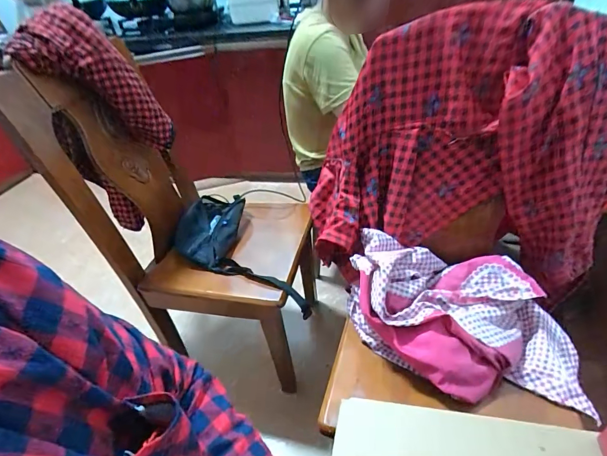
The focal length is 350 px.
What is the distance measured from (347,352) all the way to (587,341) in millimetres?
953

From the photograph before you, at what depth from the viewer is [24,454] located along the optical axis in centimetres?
16.2

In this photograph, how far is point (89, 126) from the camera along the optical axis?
83.4 centimetres

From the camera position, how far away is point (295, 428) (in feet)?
3.351

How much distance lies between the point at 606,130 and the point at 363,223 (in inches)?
17.22

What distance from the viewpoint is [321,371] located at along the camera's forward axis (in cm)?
113.7

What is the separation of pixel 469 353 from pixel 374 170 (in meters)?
0.385

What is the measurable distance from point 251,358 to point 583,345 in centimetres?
112.3

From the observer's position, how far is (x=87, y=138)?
84.4 cm

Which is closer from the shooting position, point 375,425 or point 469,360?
point 375,425

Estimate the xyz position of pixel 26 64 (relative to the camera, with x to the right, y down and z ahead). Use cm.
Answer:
(-54.1, -31.7, 70.9)

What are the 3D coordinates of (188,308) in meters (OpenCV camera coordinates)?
(-0.309, 0.219, 0.930)

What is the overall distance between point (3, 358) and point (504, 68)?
73.8cm

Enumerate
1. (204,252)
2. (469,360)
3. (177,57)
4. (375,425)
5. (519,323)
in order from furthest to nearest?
(177,57) → (204,252) → (519,323) → (469,360) → (375,425)

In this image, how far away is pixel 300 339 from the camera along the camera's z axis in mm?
1353

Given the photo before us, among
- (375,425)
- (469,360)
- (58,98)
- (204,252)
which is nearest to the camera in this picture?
(375,425)

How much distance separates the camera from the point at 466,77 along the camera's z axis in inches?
24.55

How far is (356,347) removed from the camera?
2.305 ft

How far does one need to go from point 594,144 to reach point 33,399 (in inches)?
30.74

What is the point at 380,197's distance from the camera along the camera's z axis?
72.2 cm

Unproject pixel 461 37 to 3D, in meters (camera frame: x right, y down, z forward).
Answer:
(0.267, -0.321, 0.608)

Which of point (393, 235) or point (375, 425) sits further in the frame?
point (393, 235)

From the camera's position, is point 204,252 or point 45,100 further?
point 204,252
